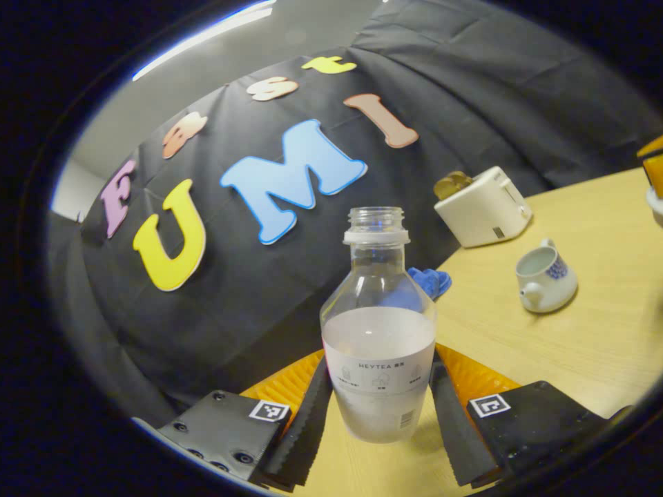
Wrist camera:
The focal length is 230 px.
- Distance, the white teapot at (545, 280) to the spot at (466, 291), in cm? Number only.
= 24
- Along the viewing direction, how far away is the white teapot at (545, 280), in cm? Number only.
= 16
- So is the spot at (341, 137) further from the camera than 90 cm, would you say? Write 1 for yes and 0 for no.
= 0
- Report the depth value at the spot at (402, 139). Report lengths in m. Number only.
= 0.65
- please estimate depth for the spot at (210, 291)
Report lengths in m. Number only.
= 0.60
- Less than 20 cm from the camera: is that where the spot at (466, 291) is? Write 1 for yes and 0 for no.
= 0
